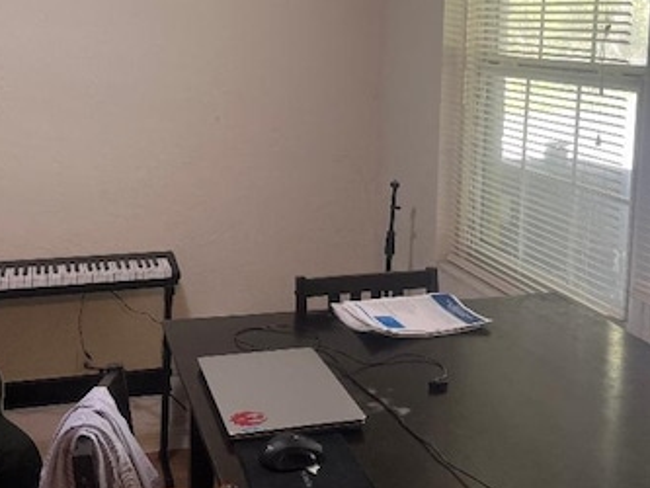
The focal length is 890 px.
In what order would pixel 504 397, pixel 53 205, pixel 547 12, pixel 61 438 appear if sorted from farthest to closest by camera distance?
1. pixel 53 205
2. pixel 547 12
3. pixel 504 397
4. pixel 61 438

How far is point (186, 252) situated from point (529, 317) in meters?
1.48

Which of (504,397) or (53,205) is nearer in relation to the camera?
(504,397)

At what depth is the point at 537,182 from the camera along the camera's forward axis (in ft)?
8.26

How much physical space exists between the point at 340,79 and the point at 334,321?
1.43m

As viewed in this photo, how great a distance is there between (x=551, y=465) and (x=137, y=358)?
2.07 meters

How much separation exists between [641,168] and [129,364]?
6.45 ft

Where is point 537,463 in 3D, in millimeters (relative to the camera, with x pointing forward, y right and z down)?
(1468, 342, 351)

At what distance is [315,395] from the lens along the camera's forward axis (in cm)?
165

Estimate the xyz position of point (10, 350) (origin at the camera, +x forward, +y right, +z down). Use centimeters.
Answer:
(313, -110, 37)

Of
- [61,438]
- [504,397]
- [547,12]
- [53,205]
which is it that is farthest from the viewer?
[53,205]

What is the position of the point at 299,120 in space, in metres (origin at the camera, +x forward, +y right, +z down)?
(3.28, -0.10, -0.46)

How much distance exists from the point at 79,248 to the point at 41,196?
0.23 meters

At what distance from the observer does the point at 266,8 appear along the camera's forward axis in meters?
3.15

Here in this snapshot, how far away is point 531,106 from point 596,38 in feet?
1.13

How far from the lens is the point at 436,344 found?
78.0 inches

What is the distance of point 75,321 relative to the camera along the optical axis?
3.18 metres

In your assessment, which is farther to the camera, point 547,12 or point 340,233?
point 340,233

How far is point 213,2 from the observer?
10.1 feet

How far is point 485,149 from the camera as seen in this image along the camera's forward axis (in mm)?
2779

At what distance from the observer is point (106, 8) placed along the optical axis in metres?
2.97

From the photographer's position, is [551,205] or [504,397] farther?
[551,205]

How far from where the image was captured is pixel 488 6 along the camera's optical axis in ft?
8.79
